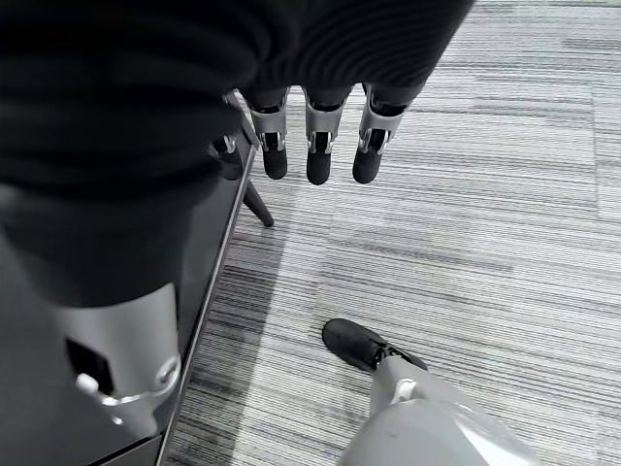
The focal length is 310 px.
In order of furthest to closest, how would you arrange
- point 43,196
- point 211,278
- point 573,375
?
point 573,375
point 211,278
point 43,196

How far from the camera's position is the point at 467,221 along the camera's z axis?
22.53 inches

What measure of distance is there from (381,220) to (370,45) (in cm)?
55.9

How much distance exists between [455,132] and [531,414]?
1.695ft

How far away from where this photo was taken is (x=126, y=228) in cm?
6.5

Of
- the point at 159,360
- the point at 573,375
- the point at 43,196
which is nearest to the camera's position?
the point at 43,196

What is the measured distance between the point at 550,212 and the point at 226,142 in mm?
653

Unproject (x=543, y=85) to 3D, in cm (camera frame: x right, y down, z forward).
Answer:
(50.1, -32.9, 61.5)

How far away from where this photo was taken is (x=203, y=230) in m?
0.37

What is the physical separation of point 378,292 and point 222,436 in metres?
0.38

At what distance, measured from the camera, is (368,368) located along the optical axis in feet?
1.65

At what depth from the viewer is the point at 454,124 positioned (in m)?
0.63

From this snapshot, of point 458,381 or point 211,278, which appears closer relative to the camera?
point 211,278

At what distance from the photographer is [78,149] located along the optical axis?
53 mm

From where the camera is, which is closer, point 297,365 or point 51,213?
point 51,213

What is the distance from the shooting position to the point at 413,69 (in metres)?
0.07

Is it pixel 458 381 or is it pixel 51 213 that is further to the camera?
pixel 458 381

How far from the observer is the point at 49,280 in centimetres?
6.5

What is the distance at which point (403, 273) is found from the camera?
0.57 m

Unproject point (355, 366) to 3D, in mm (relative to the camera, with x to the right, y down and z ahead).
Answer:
(102, 203, 526)

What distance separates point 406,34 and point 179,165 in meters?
0.05

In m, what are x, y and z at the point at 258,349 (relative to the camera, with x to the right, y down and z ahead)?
(-0.071, 0.190, 0.575)

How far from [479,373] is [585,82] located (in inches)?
24.18
